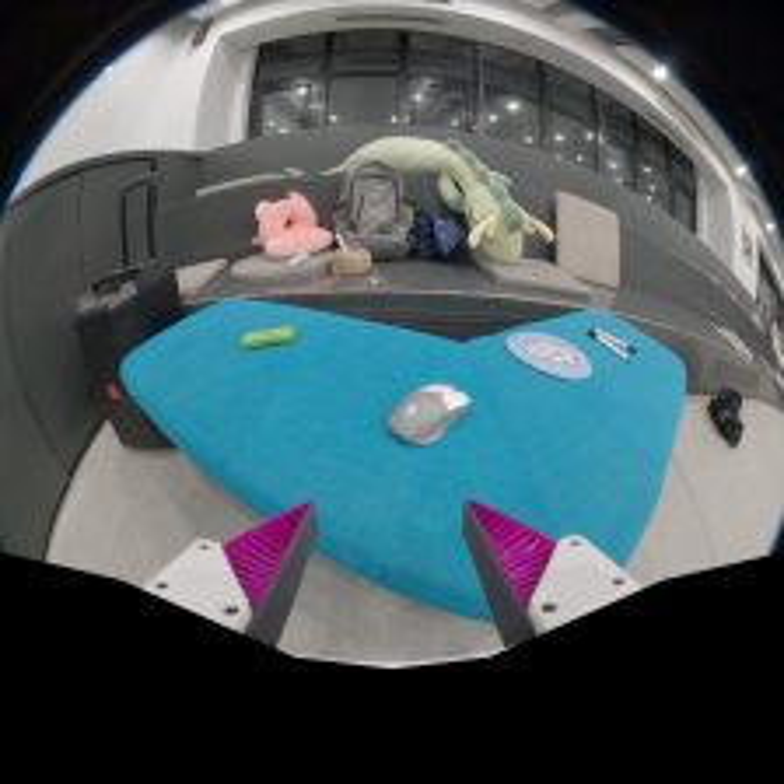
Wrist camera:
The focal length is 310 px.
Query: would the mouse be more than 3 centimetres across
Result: yes
